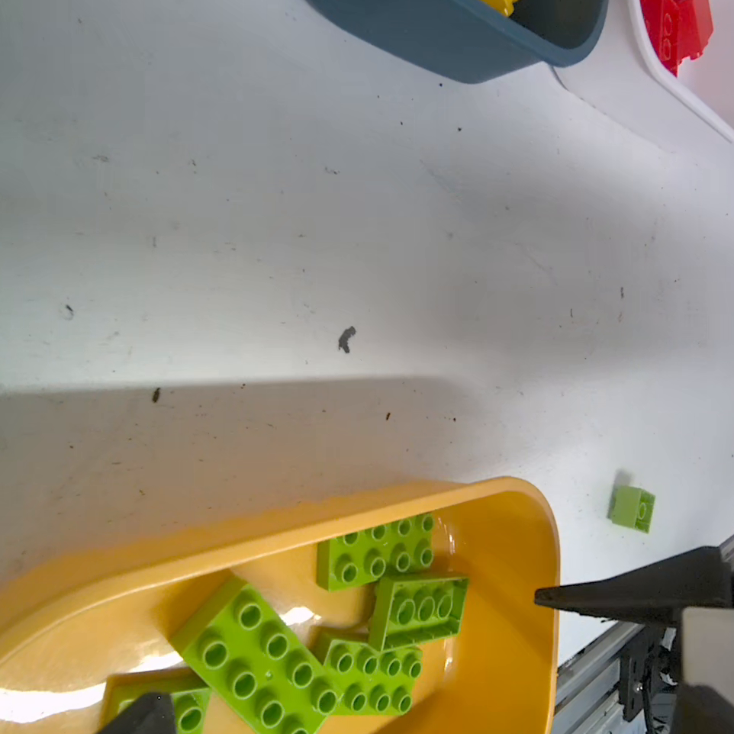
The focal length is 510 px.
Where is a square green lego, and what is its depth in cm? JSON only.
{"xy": [236, 642], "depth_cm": 19.3}
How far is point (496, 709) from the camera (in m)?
0.281
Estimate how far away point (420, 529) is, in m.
0.264
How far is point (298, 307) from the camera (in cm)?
21.9
